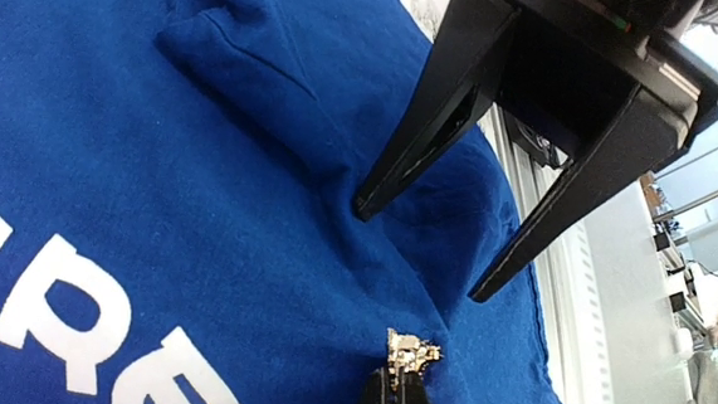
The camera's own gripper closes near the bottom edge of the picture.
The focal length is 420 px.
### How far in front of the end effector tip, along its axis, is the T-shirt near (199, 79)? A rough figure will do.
Around 6cm forward.

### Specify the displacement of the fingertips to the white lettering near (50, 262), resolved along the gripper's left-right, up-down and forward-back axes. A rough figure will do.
That's 8cm left, 4cm up and 1cm back.

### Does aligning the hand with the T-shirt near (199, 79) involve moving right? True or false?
false

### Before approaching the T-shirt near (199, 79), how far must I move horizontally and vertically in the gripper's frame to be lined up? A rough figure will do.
Shift 6cm left and 6cm up.

